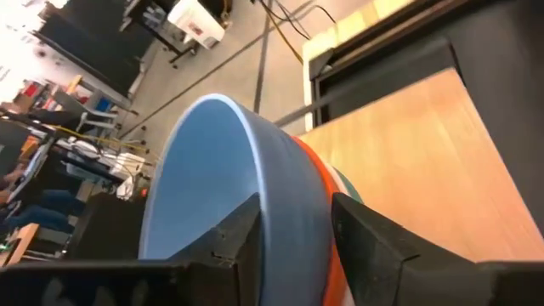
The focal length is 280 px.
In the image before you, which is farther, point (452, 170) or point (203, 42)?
point (203, 42)

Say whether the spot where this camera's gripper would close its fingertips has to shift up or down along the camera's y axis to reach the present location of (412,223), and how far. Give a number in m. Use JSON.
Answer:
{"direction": "down", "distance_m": 0.029}

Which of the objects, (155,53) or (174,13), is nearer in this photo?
(174,13)

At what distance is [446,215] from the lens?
0.18 meters

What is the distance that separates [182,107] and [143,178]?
0.97m

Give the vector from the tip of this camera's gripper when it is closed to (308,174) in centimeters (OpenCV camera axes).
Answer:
(0.4, -1.1, 0.3)

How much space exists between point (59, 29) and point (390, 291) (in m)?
5.51

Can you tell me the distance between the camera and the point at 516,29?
354 mm

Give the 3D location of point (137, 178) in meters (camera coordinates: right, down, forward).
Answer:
(-1.532, 0.247, 3.064)

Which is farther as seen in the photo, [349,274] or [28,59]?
[28,59]

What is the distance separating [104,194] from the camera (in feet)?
7.05

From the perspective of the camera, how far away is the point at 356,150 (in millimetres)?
254

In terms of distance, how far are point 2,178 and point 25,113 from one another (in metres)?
0.58

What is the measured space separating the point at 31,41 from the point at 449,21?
5.60 metres

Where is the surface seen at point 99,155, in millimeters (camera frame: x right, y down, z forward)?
(-1950, 0, 3053)

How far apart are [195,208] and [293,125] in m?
0.39

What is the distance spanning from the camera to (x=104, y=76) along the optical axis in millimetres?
4476

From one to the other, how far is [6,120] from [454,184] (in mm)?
3180

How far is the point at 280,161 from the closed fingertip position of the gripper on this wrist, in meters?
0.02

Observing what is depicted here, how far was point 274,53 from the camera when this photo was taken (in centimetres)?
254.6

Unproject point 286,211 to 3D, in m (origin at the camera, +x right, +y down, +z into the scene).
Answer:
(0.004, 0.019, 0.094)

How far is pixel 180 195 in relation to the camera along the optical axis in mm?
182

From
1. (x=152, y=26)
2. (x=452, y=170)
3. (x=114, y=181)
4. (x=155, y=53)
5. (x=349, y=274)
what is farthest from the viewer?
(x=155, y=53)

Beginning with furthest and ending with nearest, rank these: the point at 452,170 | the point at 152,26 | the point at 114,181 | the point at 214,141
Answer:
the point at 152,26, the point at 114,181, the point at 452,170, the point at 214,141

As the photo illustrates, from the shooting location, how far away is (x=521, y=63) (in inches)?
13.06

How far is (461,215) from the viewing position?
0.583ft

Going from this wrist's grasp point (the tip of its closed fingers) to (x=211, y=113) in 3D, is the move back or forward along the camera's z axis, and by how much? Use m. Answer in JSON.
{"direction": "forward", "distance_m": 0.035}
